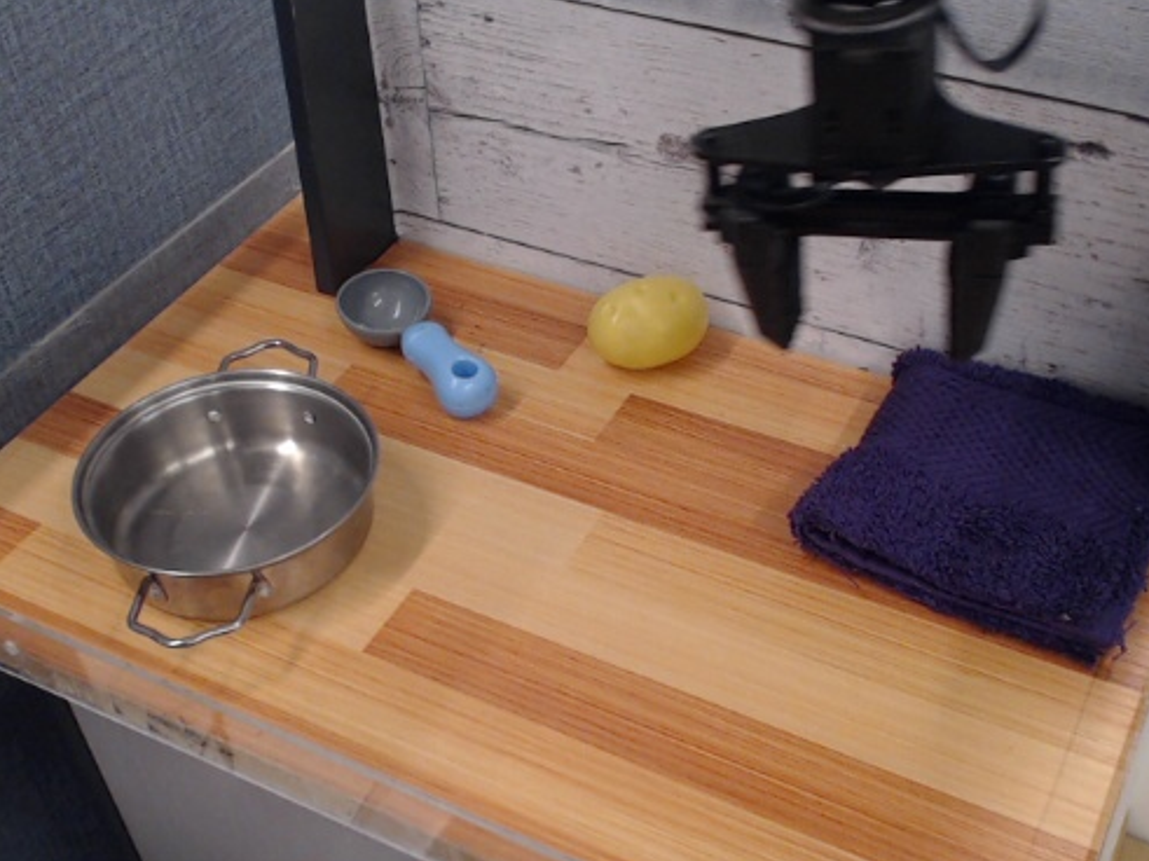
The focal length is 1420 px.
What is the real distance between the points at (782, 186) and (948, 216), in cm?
5.0
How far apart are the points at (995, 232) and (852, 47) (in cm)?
6.9
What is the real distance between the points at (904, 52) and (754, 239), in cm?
7.3
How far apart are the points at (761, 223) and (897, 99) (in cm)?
5.5
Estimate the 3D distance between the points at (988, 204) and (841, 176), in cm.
4.2
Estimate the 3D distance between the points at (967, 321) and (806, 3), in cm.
10.7
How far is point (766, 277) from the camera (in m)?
0.426
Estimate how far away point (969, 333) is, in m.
0.421
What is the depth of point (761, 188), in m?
0.413
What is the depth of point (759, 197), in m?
0.414
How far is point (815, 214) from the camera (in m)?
0.415
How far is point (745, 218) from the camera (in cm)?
41.2
